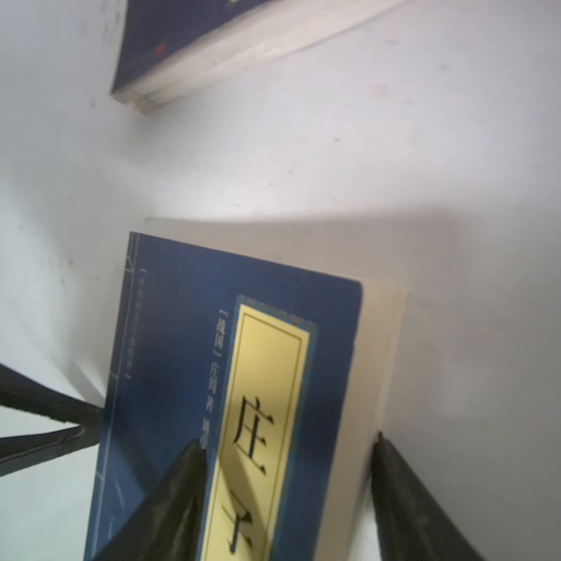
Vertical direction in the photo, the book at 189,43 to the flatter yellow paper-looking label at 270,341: down.
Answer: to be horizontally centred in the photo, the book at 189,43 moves right.
